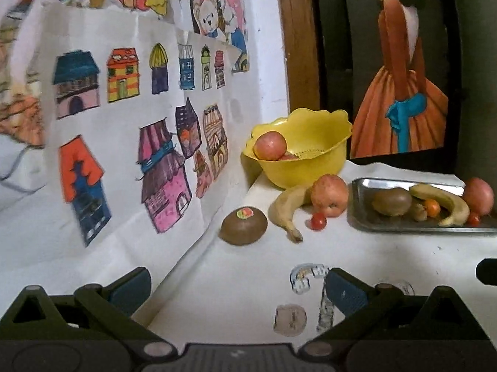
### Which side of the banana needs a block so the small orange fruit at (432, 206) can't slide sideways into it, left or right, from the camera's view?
Right.

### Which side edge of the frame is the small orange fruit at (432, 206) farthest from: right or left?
Left.

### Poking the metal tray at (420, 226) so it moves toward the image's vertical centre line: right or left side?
Right.

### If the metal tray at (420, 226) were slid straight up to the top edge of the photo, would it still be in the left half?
No.

